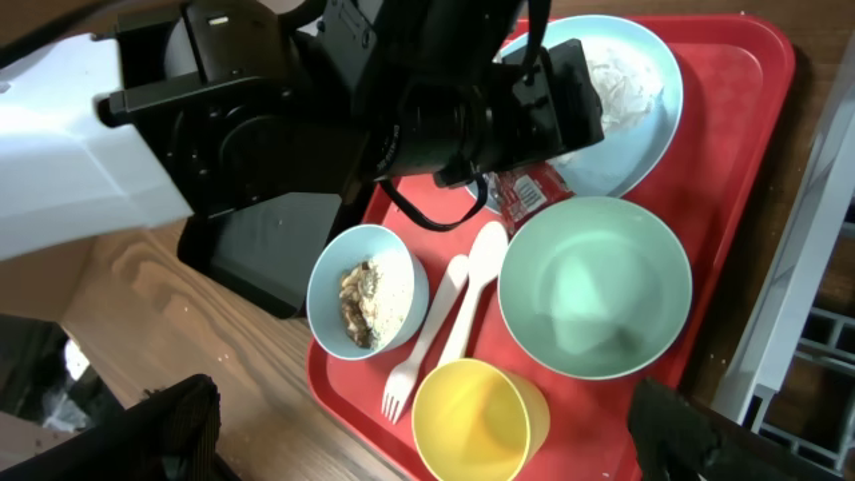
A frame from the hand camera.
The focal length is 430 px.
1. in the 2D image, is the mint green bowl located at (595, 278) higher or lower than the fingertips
In the 2D image, the mint green bowl located at (595, 278) appears higher than the fingertips.
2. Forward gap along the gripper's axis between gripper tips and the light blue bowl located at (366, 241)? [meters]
0.298 m ahead.
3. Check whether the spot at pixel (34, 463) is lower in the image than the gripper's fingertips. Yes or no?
Yes.
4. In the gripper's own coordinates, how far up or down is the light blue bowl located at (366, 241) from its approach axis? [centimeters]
The up/down offset of the light blue bowl located at (366, 241) from the tool axis, in gripper coordinates, is 10.0 cm down.
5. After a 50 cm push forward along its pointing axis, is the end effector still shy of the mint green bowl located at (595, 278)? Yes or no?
No.
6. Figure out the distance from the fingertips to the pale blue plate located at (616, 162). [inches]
Something like 11.7 in.
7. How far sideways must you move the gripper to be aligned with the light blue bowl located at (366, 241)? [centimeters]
5.5 cm left, roughly.
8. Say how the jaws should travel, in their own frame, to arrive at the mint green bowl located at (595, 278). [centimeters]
It's 12.5 cm right, 8.7 cm down and 20.7 cm forward.
